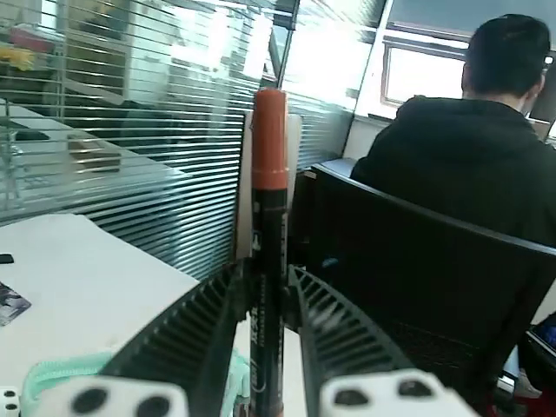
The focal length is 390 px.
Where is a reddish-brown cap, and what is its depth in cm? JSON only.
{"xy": [268, 122], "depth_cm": 11.3}
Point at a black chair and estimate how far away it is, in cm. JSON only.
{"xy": [417, 261], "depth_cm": 71.4}
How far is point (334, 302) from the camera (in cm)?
10.7
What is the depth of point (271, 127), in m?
0.114
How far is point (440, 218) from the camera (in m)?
0.665
